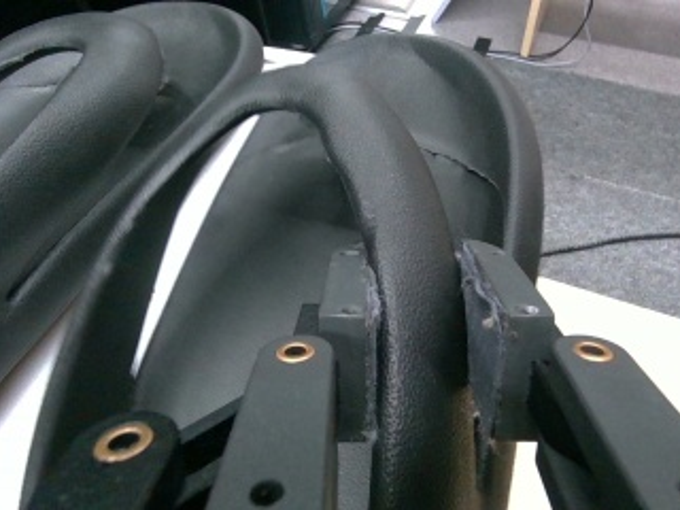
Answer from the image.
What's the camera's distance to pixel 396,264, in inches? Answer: About 3.5in
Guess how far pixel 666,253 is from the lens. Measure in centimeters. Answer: About 100.1cm
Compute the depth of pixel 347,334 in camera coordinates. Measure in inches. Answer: About 3.0in
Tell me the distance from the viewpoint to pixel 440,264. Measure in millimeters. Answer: About 90mm
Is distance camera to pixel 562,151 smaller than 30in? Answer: No
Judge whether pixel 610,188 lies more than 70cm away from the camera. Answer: Yes
